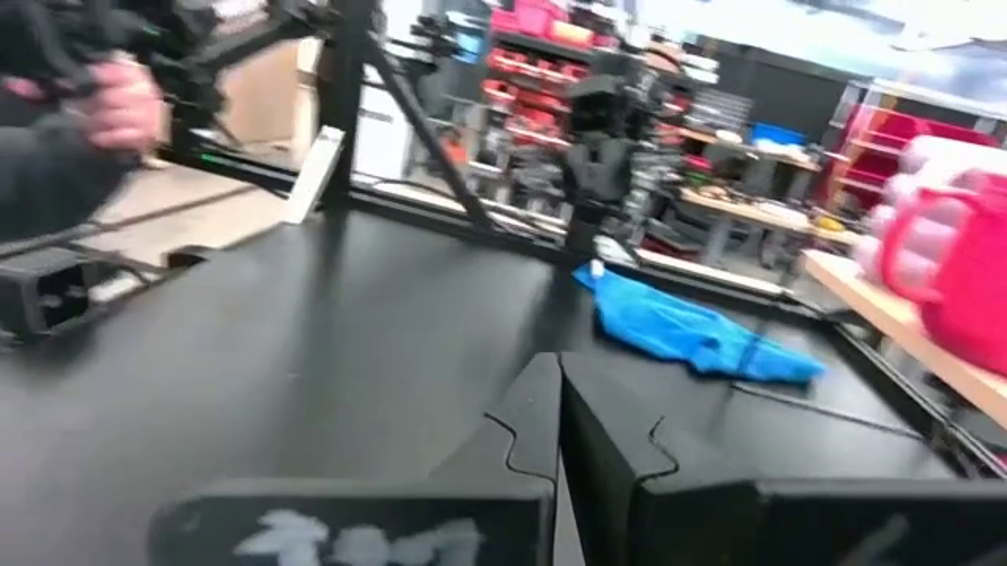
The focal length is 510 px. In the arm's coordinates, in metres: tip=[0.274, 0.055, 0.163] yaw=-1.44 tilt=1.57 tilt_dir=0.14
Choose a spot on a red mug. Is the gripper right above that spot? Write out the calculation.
Red mug: pixel (944, 269)
Where the gripper would land: below the picture
Gap right in the picture: about 0.231 m
Gap up in the picture: about 0.165 m
Picture right, in the arm's axes = (cos(yaw), sin(yaw)) = (cos(-1.44), sin(-1.44)) = (0.130, -0.991)
Picture up, in the arm's axes = (-sin(yaw), cos(yaw)) = (0.991, 0.130)
Move = gap right * picture right + gap up * picture up = 0.231 * (0.130, -0.991) + 0.165 * (0.991, 0.130) = (0.194, -0.207) m
New position = tip + move = (0.274, 0.055) + (0.194, -0.207) = (0.468, -0.152) m
Distance to move = sqrt(0.194^2 + (-0.207)^2) = 0.284 m
Lined up (within 0.02 m)? 0.284 >= 0.02, so no
